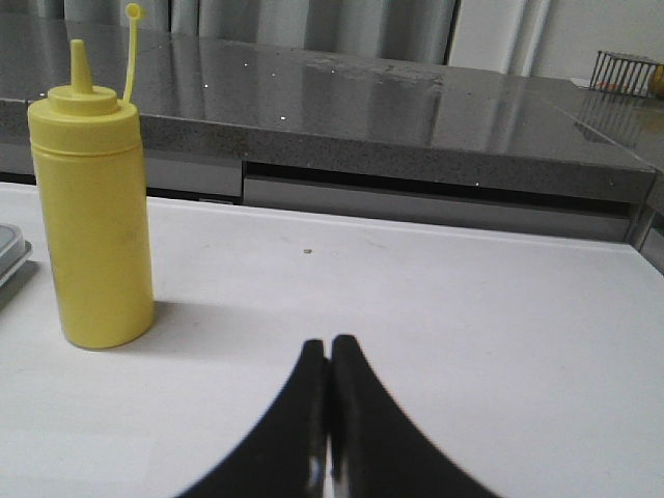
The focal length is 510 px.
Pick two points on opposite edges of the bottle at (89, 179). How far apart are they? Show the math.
Real size: about 19.3 cm
Opposite edges: (84, 44), (96, 347)
Apparent size = sqrt((96 - 84)^2 + (347 - 44)^2) = 303 px
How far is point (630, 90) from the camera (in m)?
1.010
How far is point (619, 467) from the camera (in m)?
0.316
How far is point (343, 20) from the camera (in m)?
1.108
